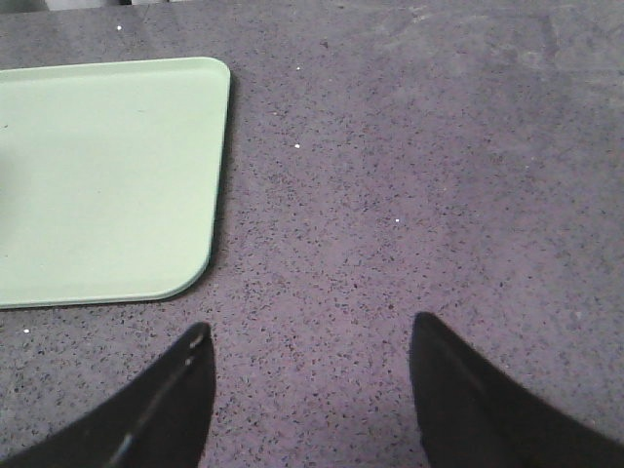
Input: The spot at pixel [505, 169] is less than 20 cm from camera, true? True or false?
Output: False
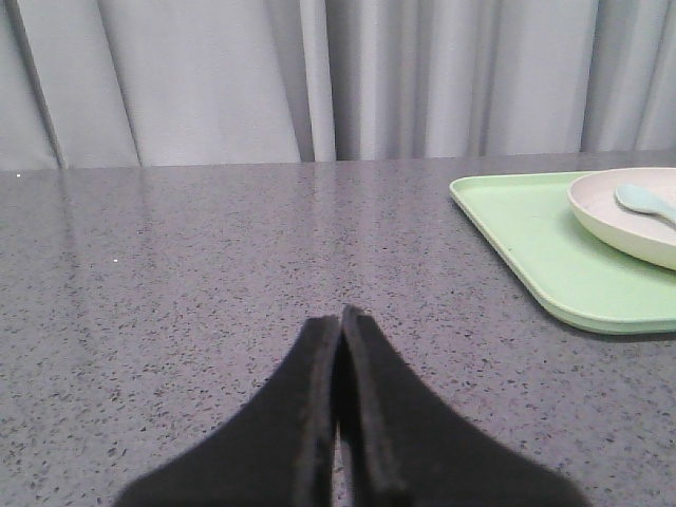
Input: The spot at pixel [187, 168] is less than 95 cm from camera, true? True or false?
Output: True
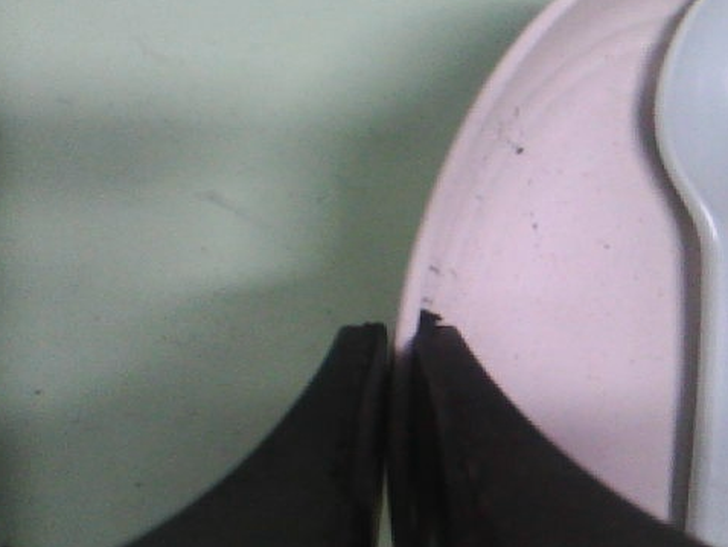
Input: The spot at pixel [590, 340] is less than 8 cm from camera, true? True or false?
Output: False
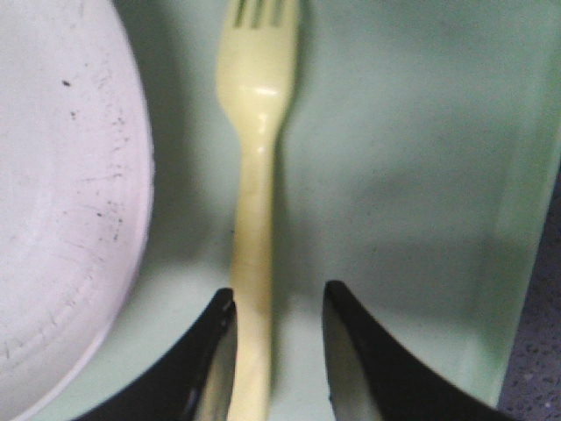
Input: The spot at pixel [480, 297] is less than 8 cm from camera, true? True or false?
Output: False
